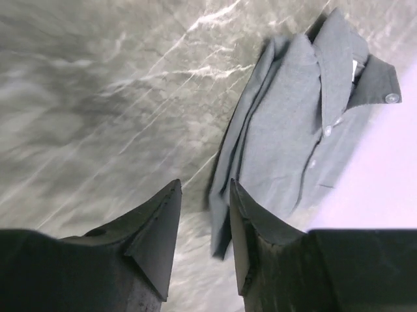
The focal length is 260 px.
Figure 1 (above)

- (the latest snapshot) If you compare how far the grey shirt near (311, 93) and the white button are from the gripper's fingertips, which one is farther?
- The white button.
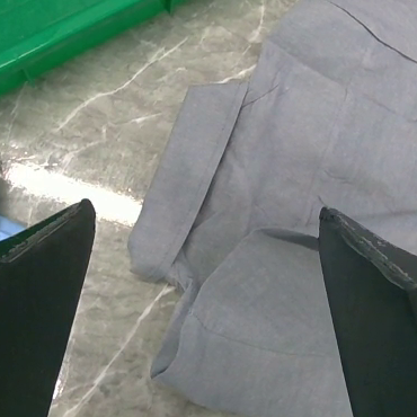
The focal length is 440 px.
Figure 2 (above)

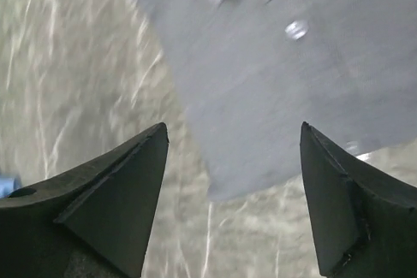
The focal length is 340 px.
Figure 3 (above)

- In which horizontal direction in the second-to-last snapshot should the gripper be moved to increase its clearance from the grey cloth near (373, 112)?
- Left.
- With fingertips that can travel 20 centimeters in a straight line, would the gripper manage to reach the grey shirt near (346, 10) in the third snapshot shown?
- Yes.
